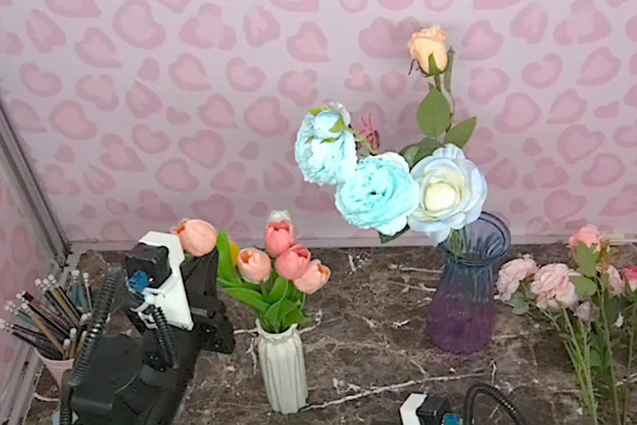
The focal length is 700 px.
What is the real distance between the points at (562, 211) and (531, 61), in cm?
30.8
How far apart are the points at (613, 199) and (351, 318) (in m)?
0.51
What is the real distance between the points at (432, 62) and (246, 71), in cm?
30.5
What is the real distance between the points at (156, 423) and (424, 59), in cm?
54.3
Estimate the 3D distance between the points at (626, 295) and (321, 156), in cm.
69.5
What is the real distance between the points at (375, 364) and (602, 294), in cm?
36.1
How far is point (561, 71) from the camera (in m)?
1.03
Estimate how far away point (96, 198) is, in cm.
120.1
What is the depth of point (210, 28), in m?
0.97
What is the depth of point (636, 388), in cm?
104.1
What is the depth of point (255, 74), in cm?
103.0
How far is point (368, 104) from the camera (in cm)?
106.9
